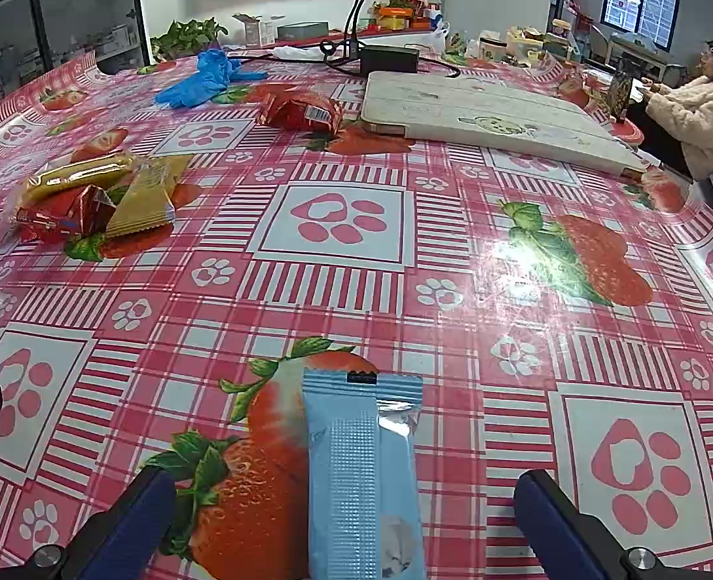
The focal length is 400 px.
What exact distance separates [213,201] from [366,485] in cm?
17.8

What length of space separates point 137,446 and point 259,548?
5.3 cm

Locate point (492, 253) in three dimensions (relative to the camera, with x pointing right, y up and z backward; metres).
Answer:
(0.064, 0.019, -0.184)

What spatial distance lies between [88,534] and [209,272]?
124mm

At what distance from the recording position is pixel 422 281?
16.8 cm

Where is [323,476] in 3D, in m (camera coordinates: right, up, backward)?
(-0.008, -0.046, -0.093)

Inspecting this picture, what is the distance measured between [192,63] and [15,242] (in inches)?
19.29

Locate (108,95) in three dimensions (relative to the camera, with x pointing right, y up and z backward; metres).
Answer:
(-0.368, 0.316, -0.483)

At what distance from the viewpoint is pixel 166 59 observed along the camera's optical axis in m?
1.650

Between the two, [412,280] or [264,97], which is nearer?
[412,280]

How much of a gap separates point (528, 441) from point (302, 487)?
0.241 ft

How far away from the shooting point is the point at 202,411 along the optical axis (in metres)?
0.121

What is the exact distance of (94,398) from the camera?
0.122 meters

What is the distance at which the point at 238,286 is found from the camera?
16.4 centimetres

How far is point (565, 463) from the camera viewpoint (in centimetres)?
11.0

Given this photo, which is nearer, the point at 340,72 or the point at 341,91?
the point at 341,91

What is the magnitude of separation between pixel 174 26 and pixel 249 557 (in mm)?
2277

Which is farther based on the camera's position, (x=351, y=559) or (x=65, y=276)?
(x=65, y=276)

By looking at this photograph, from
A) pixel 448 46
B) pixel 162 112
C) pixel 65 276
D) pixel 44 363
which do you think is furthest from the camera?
pixel 448 46

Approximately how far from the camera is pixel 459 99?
0.341 metres

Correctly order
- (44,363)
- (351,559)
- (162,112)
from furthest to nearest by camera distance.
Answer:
(162,112) > (44,363) > (351,559)

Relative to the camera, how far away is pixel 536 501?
8.6 centimetres

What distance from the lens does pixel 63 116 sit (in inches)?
17.23
